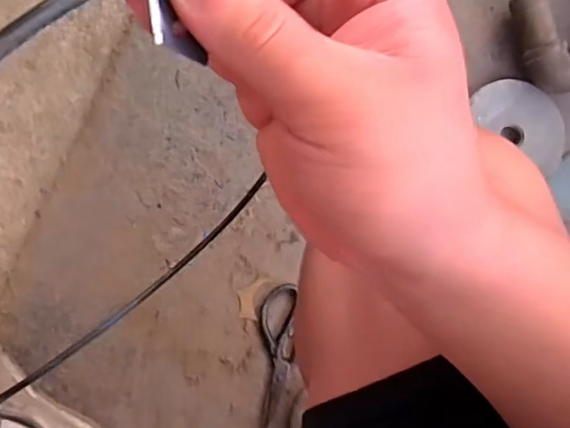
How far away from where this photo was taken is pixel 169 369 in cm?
78.3

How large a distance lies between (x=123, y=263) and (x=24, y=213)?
147 millimetres

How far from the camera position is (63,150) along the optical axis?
75.7 cm

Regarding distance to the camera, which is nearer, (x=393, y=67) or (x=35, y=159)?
(x=393, y=67)

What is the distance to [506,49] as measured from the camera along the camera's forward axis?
32.59 inches

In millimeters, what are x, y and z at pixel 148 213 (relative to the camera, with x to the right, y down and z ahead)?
(-183, -2, 760)

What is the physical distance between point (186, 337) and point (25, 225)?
262 mm

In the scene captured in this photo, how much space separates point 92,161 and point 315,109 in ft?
2.092

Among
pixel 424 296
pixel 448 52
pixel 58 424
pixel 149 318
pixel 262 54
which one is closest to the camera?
pixel 262 54

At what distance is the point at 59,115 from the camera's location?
0.748 metres

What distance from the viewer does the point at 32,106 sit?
745 millimetres

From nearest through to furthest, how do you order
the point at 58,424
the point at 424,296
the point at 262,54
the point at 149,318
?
the point at 262,54 → the point at 424,296 → the point at 58,424 → the point at 149,318

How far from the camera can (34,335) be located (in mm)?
759

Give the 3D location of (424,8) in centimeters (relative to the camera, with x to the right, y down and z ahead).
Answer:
(4.5, -6.7, 18.3)

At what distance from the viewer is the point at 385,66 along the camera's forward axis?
0.165 meters

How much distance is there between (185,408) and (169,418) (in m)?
0.026

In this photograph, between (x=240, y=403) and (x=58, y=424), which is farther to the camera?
(x=240, y=403)

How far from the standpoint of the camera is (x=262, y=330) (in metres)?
0.794

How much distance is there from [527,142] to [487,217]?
0.700 metres

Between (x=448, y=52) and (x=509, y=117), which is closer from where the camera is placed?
(x=448, y=52)

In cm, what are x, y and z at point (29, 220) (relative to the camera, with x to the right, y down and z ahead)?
(-34.1, 0.8, 75.3)

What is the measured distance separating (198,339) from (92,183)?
0.836 feet

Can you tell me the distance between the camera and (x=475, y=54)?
84.2 centimetres
